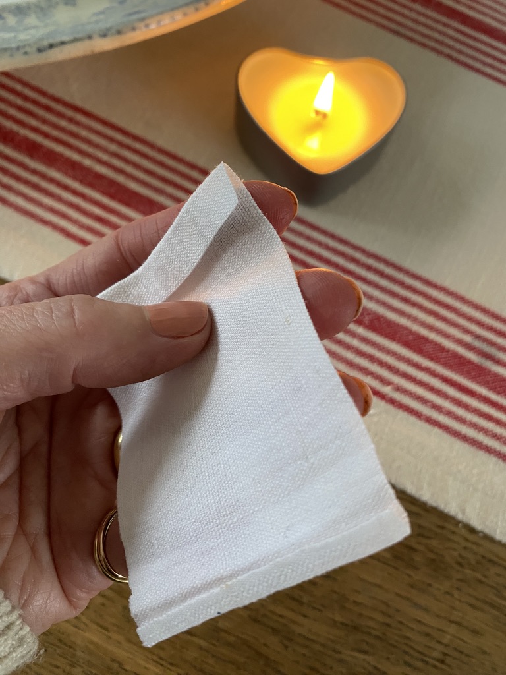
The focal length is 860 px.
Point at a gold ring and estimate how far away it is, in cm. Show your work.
Position in the image: (101, 550)
Edge pixels: (109, 511), (111, 581)
Size in pixels = √((111 - 109)² + (581 - 511)²) = 70 px
Actual size ≈ 1.9 cm
Distance from the camera = focal length × actual size / size in pixels = 860 × 1.9 / 70 = 23.3 cm
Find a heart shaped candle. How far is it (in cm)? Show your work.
Position in the image: (315, 117)
Edge pixels: (236, 118), (400, 115)
Size in pixels = √((400 - 236)² + (118 - 115)²) = 164 px
Actual size ≈ 5.1 cm
Distance from the camera = focal length × actual size / size in pixels = 860 × 5.1 / 164 = 26.7 cm
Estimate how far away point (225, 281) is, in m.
0.197
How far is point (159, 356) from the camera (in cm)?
20.3
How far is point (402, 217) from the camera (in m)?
0.262
